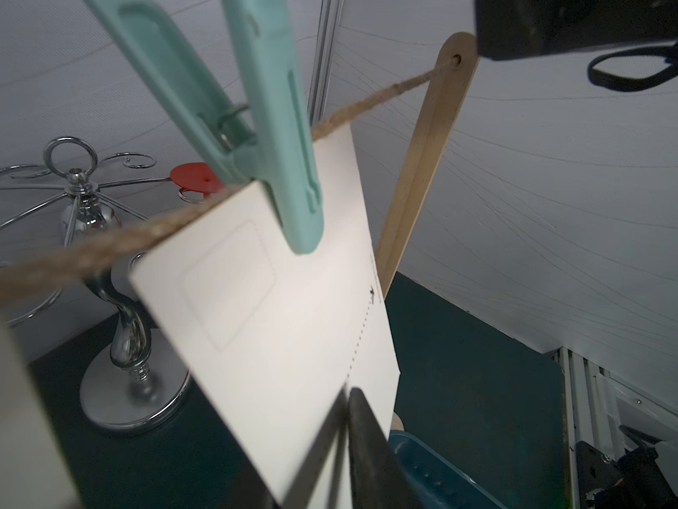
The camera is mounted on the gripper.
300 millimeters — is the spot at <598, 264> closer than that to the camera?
no
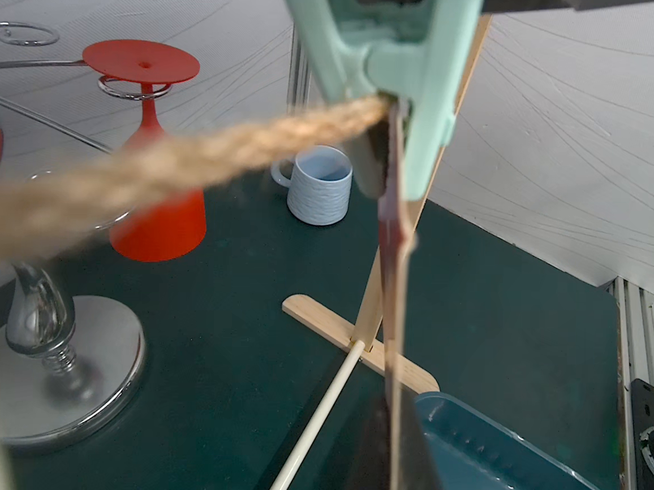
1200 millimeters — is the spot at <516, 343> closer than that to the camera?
yes
